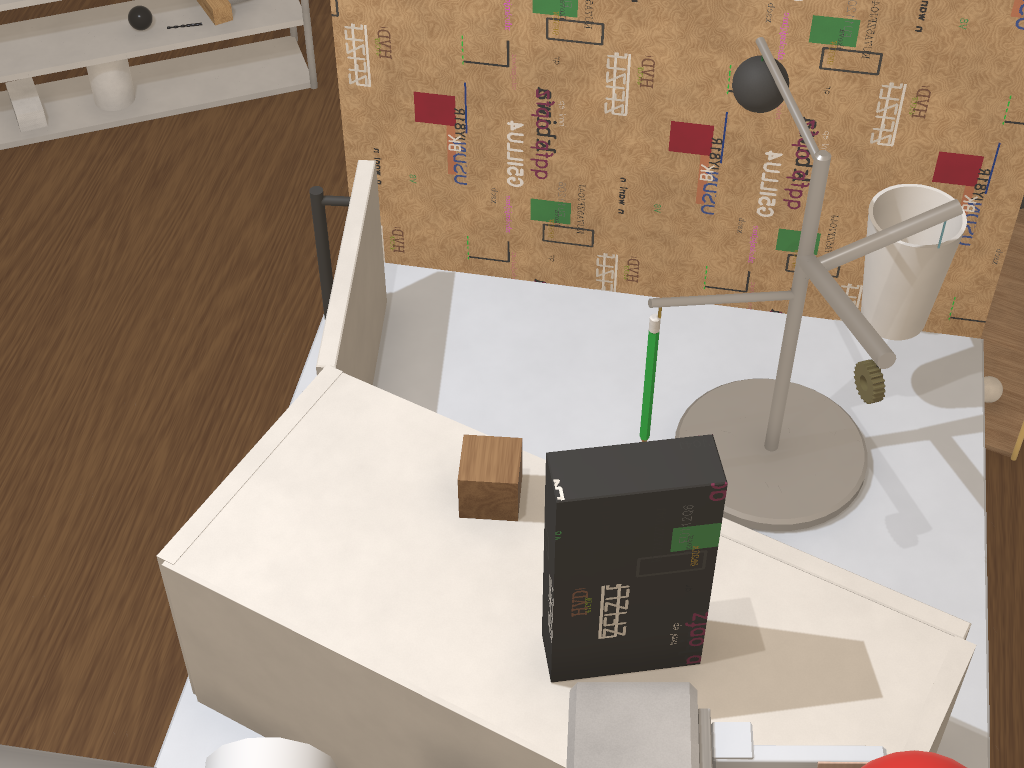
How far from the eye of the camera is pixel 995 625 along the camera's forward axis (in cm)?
219.6

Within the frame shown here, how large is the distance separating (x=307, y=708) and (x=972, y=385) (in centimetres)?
62.3

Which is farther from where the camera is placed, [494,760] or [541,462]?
[541,462]

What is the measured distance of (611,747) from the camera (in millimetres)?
730

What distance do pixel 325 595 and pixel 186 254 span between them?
1778 millimetres

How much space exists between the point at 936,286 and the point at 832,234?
8.25 inches

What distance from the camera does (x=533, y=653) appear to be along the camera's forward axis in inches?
38.40

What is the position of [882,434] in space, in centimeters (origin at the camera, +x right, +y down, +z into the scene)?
(29.7, 4.0, 130.5)

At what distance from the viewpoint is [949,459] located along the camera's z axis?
4.222 ft

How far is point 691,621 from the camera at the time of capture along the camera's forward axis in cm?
93.4

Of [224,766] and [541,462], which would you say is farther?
[541,462]

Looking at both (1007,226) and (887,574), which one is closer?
(887,574)

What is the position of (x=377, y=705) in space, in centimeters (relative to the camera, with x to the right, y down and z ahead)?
(-8.2, 19.6, 99.5)

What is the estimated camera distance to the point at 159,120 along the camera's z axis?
9.640ft

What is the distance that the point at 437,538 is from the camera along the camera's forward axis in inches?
40.71

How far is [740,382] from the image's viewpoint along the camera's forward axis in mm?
1324

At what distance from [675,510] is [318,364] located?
0.367 metres

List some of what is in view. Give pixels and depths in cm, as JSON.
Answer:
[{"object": "pencil", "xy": [649, 376], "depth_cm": 117.1}, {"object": "cup", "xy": [904, 266], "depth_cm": 118.2}]
